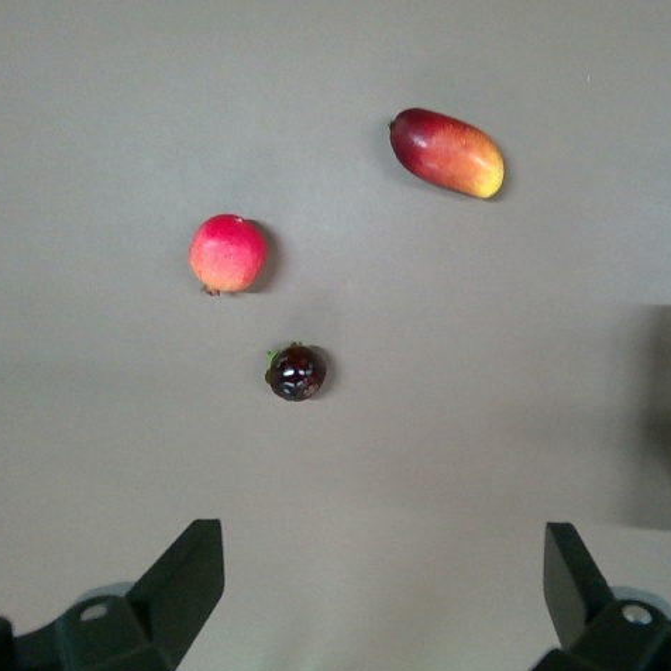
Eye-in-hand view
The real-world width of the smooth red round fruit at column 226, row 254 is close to 3 inches.
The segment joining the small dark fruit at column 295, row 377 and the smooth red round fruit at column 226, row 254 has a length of 6 inches.
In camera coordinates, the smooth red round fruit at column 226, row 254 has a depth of 21 inches.
